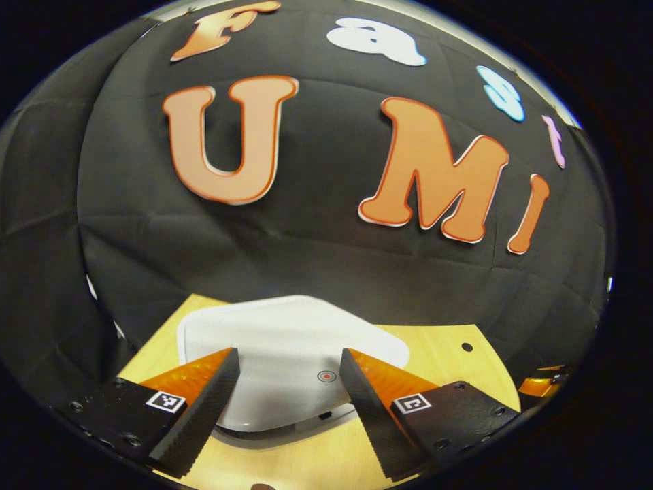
Estimate depth: the spot at pixel [451, 184]. [inches] around 17.3 inches
Please tell me whether the spot at pixel [198, 173] or the spot at pixel [223, 273] is farther from the camera. the spot at pixel [223, 273]
What's the range from the camera to the spot at pixel [135, 171]? [inches] around 14.6 inches
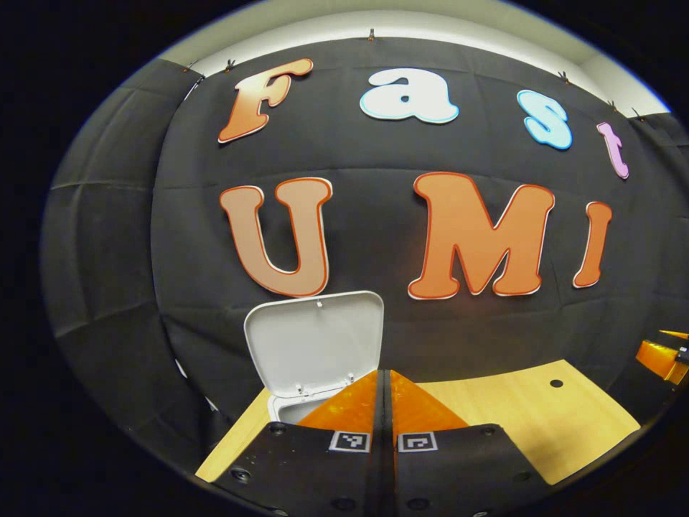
Estimate depth: the bin at [292, 408]. [inches] around 13.0 inches
Please tell me whether the spot at pixel [362, 131] or the lid at [315, 344] is farther from the camera. the spot at pixel [362, 131]
What's the range from the camera to the spot at pixel [309, 180]? [inches] around 18.9 inches
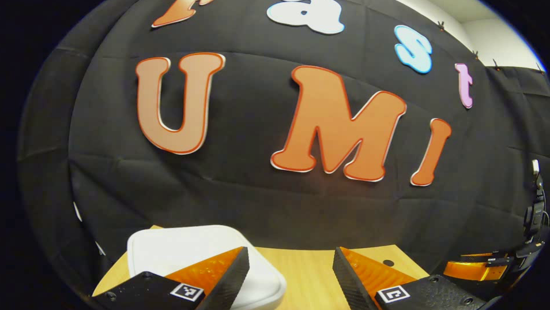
Estimate depth: the spot at pixel [244, 243]. [inches] around 13.3 inches
Please tell me whether the spot at pixel [283, 303] or the spot at pixel [335, 243] is farther from the camera. the spot at pixel [335, 243]
What's the range from the camera to the spot at pixel [230, 205]? [inches] around 22.4 inches
